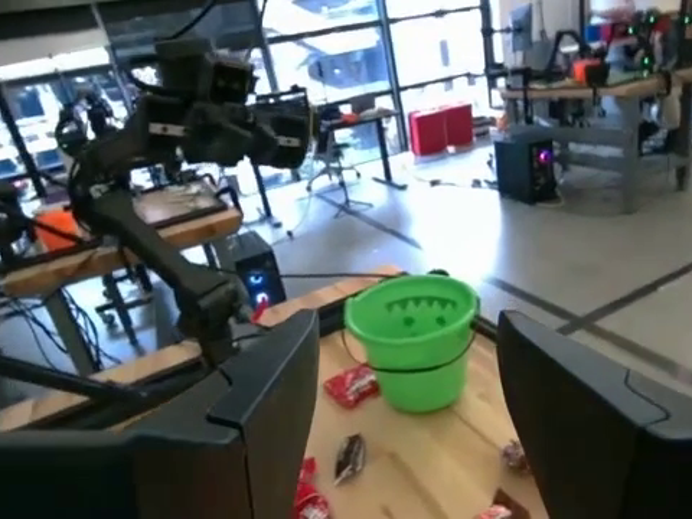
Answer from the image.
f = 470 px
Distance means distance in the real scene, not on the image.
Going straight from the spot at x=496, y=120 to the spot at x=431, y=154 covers 0.7 m.
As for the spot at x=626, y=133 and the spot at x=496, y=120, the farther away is the spot at x=496, y=120.
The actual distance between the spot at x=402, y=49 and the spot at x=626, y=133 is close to 2.1 m.
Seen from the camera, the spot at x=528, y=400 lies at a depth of 0.1 m.
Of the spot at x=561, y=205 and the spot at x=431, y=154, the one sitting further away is the spot at x=431, y=154.
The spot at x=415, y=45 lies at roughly 4.3 m from the camera.
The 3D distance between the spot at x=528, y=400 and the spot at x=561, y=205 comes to 3.6 m.
